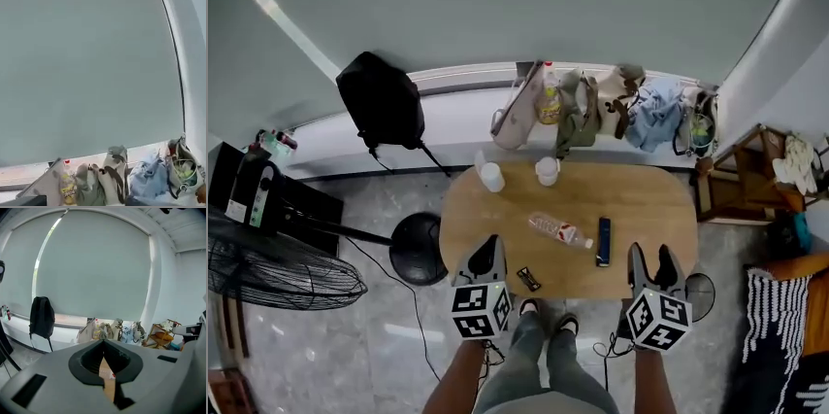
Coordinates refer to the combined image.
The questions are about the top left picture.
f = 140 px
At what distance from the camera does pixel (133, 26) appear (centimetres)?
80.0 centimetres from the camera.
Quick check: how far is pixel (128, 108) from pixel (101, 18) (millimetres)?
That's roughly 544 millimetres.
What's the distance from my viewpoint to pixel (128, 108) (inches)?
About 31.7 inches from the camera.
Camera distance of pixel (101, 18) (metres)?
About 0.774 metres from the camera.
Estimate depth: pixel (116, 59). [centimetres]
About 79.1 centimetres.
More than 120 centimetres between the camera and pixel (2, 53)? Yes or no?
no
